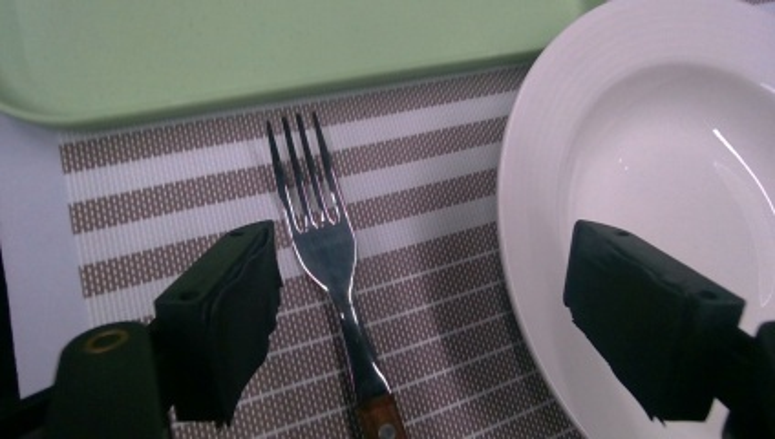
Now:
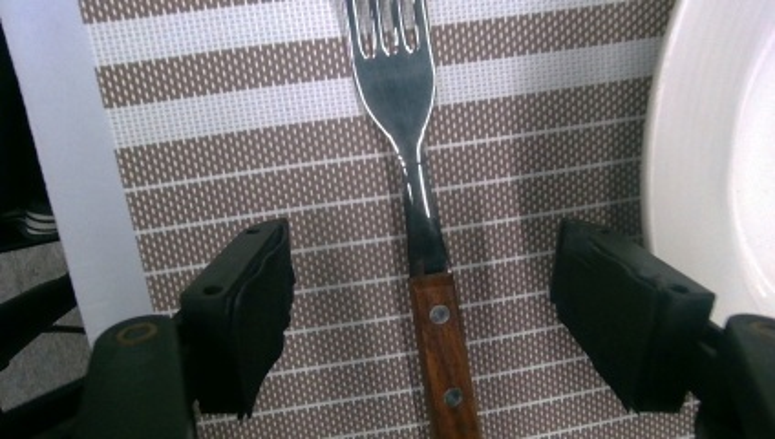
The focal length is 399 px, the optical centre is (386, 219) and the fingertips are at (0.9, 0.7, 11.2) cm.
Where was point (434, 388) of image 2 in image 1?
out of view
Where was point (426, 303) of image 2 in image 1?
[374, 425]
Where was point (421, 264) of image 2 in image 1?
[365, 386]
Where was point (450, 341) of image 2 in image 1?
out of view
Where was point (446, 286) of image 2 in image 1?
[389, 405]
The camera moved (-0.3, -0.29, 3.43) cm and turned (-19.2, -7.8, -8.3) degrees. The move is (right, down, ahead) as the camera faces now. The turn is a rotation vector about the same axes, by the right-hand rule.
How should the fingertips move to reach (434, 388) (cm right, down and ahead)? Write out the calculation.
In image 1: out of view, so can't triangulate
Depth by eye ≈ 11.9 cm
Right of the camera = (x - centre x) × depth / focal length = (434 - 386) × 11.9 / 399 = 1.4 cm
Down from the camera = (y - centre y) × depth / focal length = (388 - 219) × 11.9 / 399 = 5.0 cm
Offset = (right, down, depth) - fingertips = (1.4, 5.0, 11.9) - (0.9, 0.7, 11.2) = (0.5, 4.3, 0.7) cm
Between the fingers? no
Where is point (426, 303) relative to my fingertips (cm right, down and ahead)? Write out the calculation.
In image 1: (374, 425)
Lens distortion: small
Without the rotation = (374, 425) rotated by (19.2, 7.8, 8.3) degrees = (410, 277)
Shift in y = 277 - 303 = -26 px
Pixels from centre = 277 - 219 = 58 px
Depth = (focal length × move down - pixels from centre × move ahead) / shift = (399 × (-0.29) - 58 × 3.43) / (-26) = (-115.71 - 198.94) / (-26) = -314.65 / (-26) = 12.1 cm
Right of the camera = (x - centre x) × depth / focal length = (426 - 386) × 12.1 / 399 = 1.2 cm
Down from the camera = (y - centre y) × depth / focal length = (303 - 219) × 12.1 / 399 = 2.5 cm
Offset = (right, down, depth) - fingertips = (1.2, 2.5, 12.1) - (0.9, 0.7, 11.2) = (0.3, 1.8, 0.9) cm
Between the fingers? no
